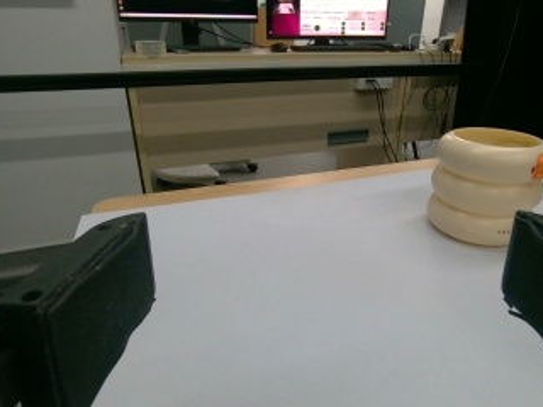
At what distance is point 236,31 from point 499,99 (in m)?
1.247

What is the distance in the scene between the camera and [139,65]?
126.9 centimetres

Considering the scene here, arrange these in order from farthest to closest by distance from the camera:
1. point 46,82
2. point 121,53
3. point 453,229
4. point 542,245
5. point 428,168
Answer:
1. point 121,53
2. point 46,82
3. point 428,168
4. point 453,229
5. point 542,245

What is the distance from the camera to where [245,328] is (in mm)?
261

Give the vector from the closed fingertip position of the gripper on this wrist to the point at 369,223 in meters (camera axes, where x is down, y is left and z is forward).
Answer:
(0.014, -0.094, 0.290)

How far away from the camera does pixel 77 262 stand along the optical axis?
0.068 meters

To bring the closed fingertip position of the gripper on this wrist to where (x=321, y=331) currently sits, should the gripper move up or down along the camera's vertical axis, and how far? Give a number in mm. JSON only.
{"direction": "down", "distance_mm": 82}

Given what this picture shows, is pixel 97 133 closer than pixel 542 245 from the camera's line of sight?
No

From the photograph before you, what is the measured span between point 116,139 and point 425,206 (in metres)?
1.203

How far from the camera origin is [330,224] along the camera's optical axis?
15.83 inches

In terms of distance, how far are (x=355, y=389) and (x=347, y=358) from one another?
2.3 centimetres

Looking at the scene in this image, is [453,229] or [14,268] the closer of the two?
[453,229]

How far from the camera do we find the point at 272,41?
1.731 m

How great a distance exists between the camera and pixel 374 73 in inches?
48.79

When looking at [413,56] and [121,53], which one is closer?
[121,53]

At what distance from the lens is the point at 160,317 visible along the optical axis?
10.69 inches

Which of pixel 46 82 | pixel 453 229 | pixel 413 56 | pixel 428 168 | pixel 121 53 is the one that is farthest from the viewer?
pixel 413 56

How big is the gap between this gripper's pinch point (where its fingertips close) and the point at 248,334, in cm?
16.7

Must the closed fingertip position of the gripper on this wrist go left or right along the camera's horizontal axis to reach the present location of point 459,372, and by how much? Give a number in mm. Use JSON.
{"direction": "right", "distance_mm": 101}

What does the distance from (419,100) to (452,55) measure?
232 mm

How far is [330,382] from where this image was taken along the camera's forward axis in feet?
0.713

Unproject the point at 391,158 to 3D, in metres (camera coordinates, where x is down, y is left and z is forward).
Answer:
(-0.219, -0.584, 1.771)

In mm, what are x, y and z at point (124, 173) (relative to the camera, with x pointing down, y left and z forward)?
(-112, 552, 1411)

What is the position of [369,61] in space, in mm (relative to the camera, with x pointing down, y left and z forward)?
(-595, -410, 1525)

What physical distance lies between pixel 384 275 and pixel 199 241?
0.594 feet

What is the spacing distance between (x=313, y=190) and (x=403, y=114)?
4.527 ft

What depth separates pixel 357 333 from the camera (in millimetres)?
254
